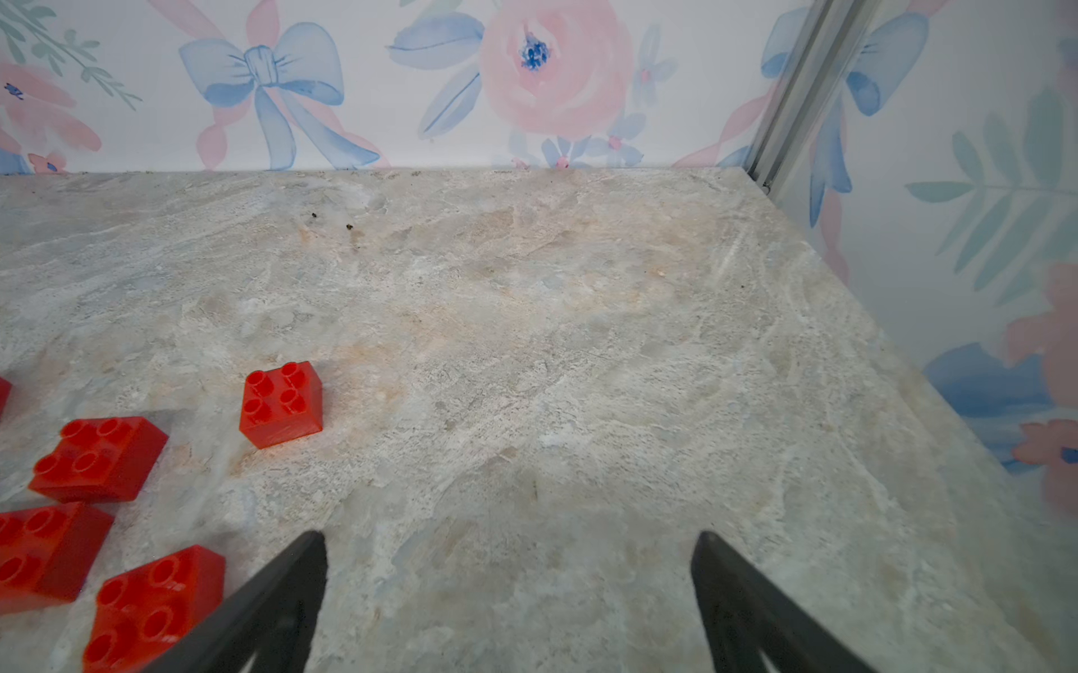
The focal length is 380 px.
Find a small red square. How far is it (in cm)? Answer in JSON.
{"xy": [282, 393], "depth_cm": 19.0}
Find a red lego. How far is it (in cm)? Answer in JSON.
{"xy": [103, 459], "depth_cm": 16.9}
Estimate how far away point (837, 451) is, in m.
0.200
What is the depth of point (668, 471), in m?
0.192
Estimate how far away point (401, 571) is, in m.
0.162
